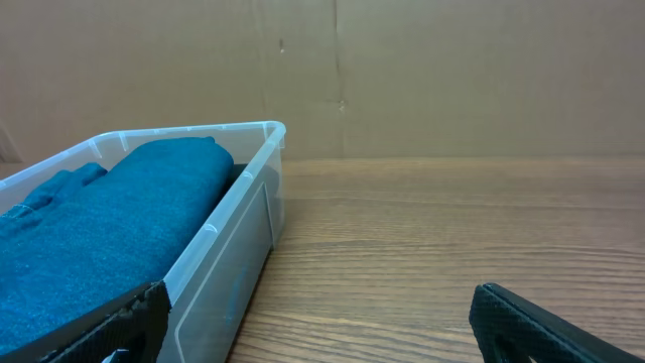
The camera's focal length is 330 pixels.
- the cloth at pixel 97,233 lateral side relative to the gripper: Left
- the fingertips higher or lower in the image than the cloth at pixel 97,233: Lower
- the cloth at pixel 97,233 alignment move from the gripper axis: Left 0.159 meters, down 0.059 meters
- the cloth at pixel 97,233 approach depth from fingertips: 0.122 meters
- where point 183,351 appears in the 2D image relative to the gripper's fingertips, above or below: Below
